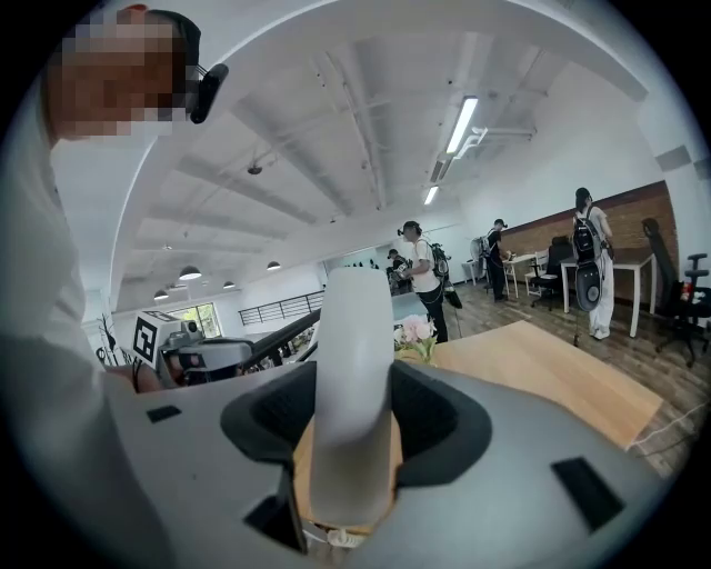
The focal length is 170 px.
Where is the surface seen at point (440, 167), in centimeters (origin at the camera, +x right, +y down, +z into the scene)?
(161.0, -216.3, 260.2)

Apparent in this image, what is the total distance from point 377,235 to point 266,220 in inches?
152.00

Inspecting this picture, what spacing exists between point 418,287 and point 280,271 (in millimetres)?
5500

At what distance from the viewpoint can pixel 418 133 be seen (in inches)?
92.72

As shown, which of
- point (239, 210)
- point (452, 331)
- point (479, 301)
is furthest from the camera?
point (239, 210)

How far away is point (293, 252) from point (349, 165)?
401.3cm

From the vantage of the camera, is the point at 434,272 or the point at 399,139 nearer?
the point at 434,272

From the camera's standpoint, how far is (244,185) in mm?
3058

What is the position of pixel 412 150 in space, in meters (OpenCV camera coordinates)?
(1.203, -2.738, 2.873)

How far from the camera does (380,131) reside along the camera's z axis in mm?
2288

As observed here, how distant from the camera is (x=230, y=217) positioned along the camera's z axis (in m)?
3.98

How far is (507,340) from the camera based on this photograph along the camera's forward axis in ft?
2.00

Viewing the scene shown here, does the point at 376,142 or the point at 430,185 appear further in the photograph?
the point at 430,185

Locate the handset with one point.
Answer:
[352,321]

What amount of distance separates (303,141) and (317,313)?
288.3 centimetres

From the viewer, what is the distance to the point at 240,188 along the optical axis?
9.803 ft

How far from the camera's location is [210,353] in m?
0.18

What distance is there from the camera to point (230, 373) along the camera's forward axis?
0.689 feet
